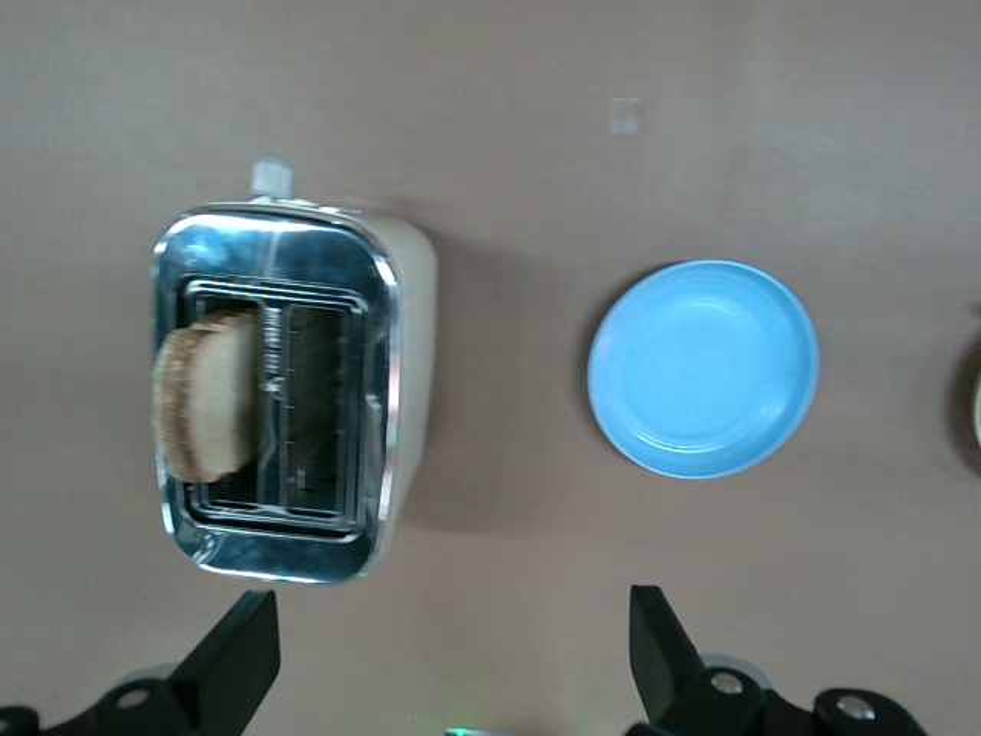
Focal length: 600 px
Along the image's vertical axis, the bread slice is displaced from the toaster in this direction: down.
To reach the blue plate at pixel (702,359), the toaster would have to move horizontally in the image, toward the right.
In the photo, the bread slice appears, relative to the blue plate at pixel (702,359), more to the left.
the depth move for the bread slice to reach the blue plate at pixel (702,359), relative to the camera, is farther
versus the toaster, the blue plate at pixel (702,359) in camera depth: farther
